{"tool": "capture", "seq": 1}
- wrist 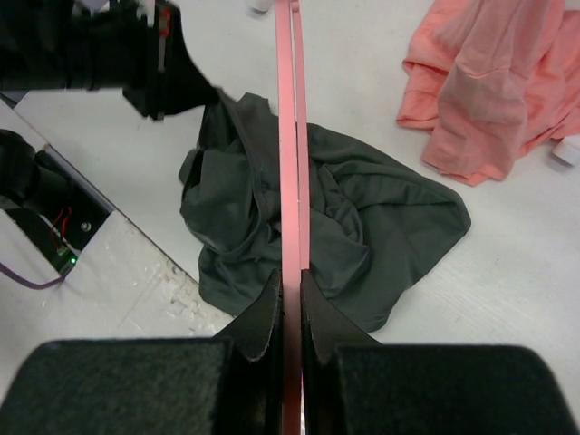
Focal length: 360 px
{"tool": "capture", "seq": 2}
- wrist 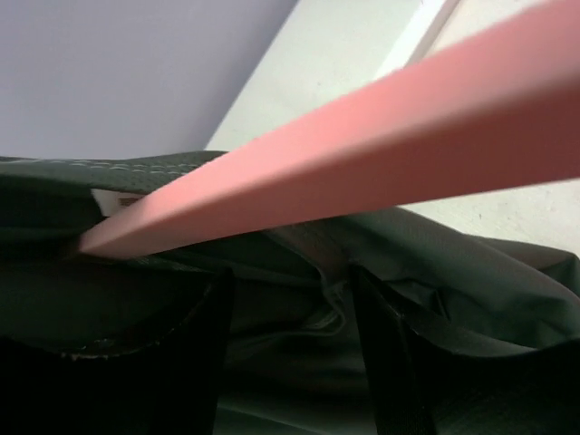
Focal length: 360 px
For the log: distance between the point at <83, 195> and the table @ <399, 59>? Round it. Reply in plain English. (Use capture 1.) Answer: Approximately 51 centimetres.
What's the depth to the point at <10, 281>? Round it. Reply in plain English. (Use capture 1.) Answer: Somewhere near 54 centimetres.
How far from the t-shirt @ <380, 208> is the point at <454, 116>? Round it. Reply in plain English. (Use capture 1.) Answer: Roughly 13 centimetres in a straight line.
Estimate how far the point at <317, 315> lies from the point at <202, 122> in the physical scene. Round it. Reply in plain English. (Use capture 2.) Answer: The distance is about 58 centimetres.
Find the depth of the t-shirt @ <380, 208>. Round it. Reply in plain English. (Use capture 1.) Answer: Its depth is about 42 centimetres.
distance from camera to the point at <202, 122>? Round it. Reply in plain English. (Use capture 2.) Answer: The camera is 66 centimetres from the point at <202, 122>.
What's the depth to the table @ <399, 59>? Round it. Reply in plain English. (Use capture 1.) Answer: Approximately 49 centimetres.
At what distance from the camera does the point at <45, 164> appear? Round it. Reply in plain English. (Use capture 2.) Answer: Close to 11 centimetres.
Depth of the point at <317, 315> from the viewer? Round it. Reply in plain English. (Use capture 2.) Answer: About 16 centimetres from the camera.
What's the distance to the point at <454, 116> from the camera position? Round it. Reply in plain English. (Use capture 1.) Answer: 37 centimetres from the camera.
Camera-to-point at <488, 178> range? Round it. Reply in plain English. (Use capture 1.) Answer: The depth is 42 centimetres.
